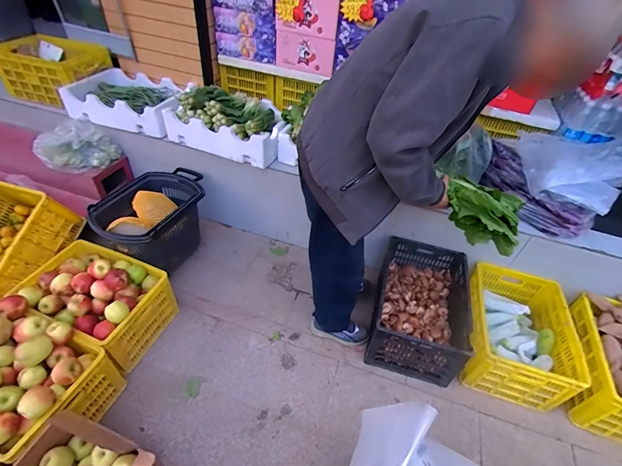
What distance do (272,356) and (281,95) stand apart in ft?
4.743

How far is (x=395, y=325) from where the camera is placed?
1461 millimetres

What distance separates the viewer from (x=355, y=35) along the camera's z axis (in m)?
1.608

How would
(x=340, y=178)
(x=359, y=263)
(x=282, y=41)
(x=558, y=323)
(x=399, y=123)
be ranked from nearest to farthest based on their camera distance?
1. (x=399, y=123)
2. (x=340, y=178)
3. (x=359, y=263)
4. (x=558, y=323)
5. (x=282, y=41)

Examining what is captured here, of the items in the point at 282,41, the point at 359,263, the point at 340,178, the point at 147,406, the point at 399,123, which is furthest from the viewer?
the point at 282,41

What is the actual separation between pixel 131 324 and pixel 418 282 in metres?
1.319

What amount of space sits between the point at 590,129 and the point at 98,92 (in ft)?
8.334

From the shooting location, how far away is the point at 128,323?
51.11 inches

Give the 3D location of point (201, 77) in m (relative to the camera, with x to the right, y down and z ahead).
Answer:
(-0.669, -0.949, 2.009)

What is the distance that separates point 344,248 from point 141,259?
97.3 centimetres

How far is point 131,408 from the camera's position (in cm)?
129.1

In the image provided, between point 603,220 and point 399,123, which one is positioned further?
point 603,220

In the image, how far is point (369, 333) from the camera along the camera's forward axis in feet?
4.986

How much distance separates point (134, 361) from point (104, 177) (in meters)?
1.044

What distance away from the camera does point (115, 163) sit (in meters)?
1.833

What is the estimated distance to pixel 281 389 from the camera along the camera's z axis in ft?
4.493

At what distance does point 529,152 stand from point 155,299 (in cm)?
175.3

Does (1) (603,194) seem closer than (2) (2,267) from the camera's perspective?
Yes

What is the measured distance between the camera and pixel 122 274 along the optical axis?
1354 mm

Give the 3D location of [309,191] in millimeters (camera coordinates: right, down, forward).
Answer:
(-3, -129, 1033)

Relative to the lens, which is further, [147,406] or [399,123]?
[147,406]

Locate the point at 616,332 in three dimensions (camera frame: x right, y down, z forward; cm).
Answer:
(127.2, 41.5, 137.0)

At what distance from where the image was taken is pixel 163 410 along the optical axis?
4.245 ft
